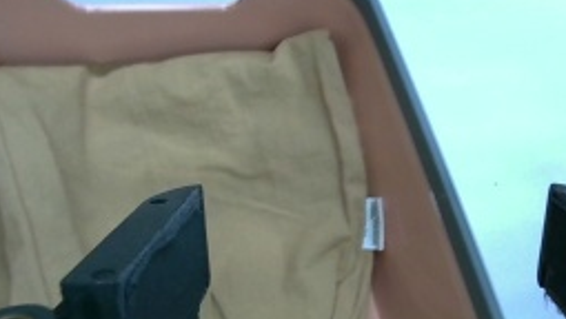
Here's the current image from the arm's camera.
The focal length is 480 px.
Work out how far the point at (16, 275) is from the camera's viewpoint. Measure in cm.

It's roughly 19.1 cm from the lens.

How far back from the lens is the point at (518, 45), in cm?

Depth: 36.7 cm.

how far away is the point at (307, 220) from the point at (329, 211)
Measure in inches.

My estimate is 0.5 in.

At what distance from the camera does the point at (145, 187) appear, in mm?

Somewhere near 246 mm.

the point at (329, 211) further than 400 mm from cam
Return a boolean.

false

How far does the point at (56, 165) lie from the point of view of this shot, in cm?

Estimated at 21.6 cm.

